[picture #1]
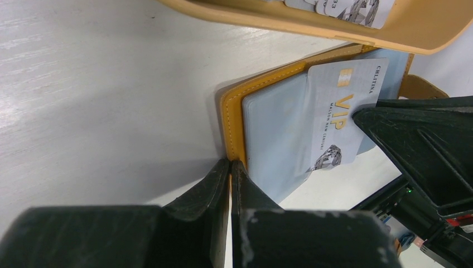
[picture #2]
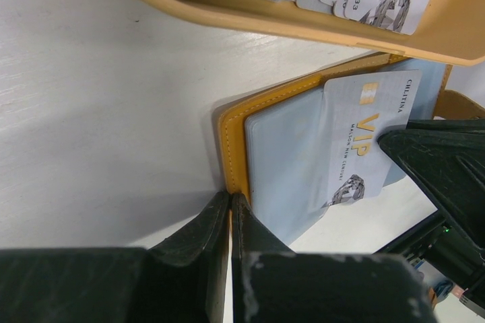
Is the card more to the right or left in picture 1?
right
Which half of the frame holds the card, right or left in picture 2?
right
